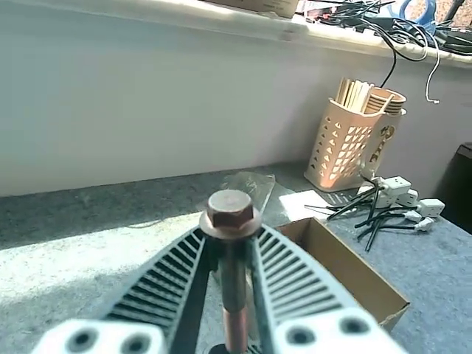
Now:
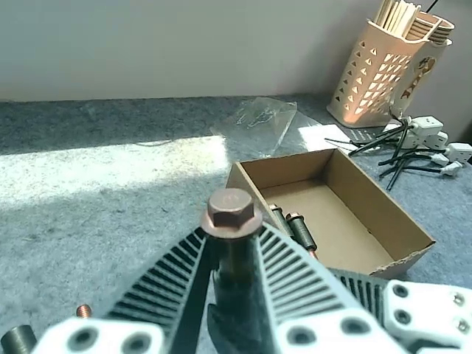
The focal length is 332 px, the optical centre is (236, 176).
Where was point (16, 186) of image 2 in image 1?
[16, 279]
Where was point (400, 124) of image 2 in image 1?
[372, 185]
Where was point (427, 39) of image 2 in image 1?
[383, 111]
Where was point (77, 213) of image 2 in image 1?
[73, 301]
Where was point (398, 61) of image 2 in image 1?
[361, 132]
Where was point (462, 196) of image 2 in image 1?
[438, 251]
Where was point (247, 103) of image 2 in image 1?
[230, 177]
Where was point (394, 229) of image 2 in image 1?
[372, 292]
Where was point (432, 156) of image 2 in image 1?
[405, 214]
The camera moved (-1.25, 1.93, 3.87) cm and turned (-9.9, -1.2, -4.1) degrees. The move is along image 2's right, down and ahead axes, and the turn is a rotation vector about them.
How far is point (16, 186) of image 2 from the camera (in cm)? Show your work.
Same point in image 1: (16, 279)
Lens distortion: small
Without the rotation = (16, 279) rotated by (9.9, 1.2, 4.1) degrees = (28, 203)
Disparity in y = 203 - 186 = 17 px
Pixels from centre = 203 - 176 = 27 px
Depth = (focal length * move down - pixels from centre * move ahead) / disparity = (332 * 1.93 - 27 * 3.87) / 17 = (640.76 - 104.49) / 17 = 536.27 / 17 = 31.5 cm
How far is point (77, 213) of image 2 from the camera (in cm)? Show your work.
Same point in image 1: (73, 301)
Lens distortion: small
Without the rotation = (73, 301) rotated by (9.9, 1.2, 4.1) degrees = (83, 227)
Disparity in y = 227 - 213 = 14 px
Pixels from centre = 227 - 176 = 51 px
Depth = (focal length * move down - pixels from centre * move ahead) / disparity = (332 * 1.93 - 51 * 3.87) / 14 = (640.76 - 197.37) / 14 = 443.39 / 14 = 31.7 cm
